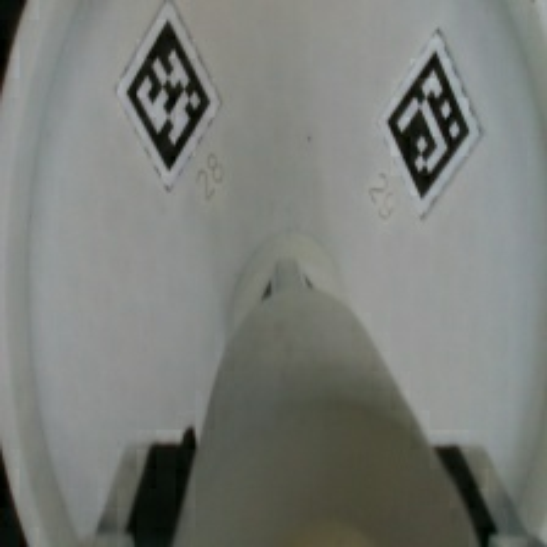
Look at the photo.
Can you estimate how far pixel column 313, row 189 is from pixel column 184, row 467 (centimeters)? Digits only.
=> 7.0
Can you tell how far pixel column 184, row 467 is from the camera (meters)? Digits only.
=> 0.082
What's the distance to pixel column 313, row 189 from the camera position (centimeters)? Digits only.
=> 13.1
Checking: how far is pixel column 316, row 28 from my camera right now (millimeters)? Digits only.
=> 124
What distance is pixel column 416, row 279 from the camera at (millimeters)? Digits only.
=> 135
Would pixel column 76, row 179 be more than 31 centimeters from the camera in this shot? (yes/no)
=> No.
